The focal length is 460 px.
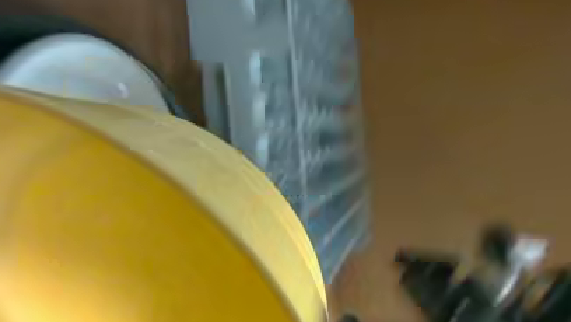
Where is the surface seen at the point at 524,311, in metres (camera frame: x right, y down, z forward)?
(0.260, 0.164, 0.463)

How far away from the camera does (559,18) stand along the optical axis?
91.6 cm

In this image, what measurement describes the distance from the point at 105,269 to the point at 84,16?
0.23 m

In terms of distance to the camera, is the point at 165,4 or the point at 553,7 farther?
the point at 553,7

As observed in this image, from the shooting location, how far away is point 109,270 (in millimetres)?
141

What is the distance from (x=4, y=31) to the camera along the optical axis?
10.24 inches

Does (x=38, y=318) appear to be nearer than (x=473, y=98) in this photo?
Yes

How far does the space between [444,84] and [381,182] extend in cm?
25.9

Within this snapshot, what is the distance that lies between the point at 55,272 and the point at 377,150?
930mm

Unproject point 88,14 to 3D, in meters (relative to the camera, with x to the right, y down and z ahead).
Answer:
(-0.132, -0.099, 0.325)

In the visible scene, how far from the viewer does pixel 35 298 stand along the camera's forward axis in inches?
5.45

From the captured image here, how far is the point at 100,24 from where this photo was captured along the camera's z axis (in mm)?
336

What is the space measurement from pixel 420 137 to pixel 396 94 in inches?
4.39

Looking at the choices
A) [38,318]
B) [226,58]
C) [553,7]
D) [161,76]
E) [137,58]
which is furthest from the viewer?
[553,7]

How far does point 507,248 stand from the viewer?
463mm

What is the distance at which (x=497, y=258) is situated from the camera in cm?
46.5

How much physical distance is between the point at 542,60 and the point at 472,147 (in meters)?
0.23

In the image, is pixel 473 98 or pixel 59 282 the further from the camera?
pixel 473 98

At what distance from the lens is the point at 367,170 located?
1.03 m

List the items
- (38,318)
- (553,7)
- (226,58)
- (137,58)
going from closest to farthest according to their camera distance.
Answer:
(38,318), (137,58), (226,58), (553,7)

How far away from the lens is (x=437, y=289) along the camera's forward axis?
17.99 inches

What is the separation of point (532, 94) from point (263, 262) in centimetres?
102.2

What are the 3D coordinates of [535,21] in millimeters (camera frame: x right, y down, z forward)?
(534, -299, 929)
